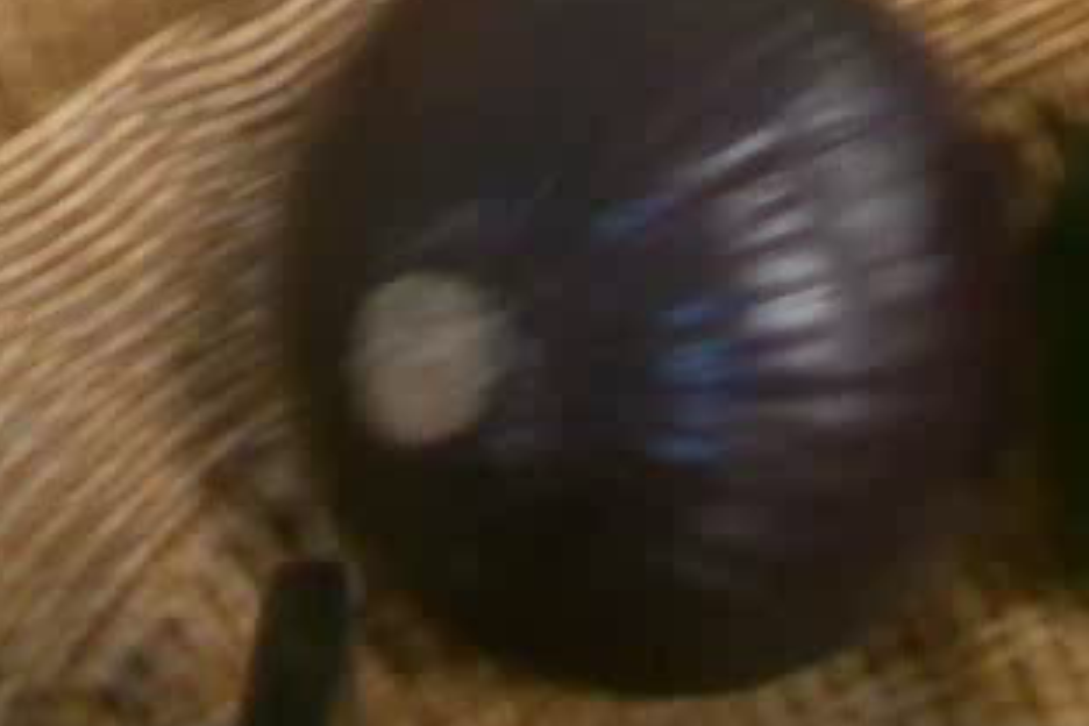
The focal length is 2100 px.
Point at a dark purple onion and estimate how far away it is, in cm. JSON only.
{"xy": [650, 277], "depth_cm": 18.2}
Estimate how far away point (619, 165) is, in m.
0.185
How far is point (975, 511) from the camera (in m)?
0.200
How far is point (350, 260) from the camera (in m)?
0.197
